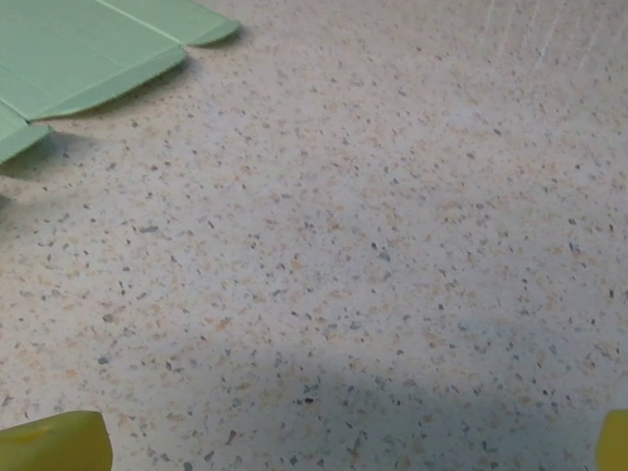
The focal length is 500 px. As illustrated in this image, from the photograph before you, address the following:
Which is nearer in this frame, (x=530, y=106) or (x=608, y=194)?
(x=608, y=194)

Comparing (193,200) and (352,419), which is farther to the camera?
(193,200)

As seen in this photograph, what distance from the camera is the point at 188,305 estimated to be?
0.193 m

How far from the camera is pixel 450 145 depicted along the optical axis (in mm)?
253

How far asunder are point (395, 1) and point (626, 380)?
0.290 metres

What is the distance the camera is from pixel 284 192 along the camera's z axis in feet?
0.760

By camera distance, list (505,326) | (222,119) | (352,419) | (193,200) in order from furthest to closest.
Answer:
(222,119) > (193,200) > (505,326) > (352,419)

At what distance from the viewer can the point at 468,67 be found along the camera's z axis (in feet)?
0.982

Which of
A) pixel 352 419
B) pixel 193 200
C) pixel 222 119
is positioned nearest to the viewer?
pixel 352 419

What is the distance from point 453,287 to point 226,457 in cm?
10.6

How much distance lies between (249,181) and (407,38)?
0.161m

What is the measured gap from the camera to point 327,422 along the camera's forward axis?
0.163 m

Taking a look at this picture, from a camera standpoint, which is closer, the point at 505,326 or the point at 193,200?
the point at 505,326

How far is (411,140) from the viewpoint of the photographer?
25.6 cm

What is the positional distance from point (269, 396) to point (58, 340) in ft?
0.265

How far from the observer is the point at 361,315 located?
0.622ft

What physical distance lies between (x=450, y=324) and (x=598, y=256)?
0.078m

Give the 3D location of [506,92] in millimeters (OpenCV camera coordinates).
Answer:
(112, -83, 283)

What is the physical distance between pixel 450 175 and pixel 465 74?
9.0 cm

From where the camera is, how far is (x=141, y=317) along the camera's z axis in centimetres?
19.0

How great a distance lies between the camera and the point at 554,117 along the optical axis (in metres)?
0.269

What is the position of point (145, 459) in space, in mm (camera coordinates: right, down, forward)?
(-53, 71, 157)

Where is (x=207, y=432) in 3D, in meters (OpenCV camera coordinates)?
(-0.035, 0.065, 0.162)
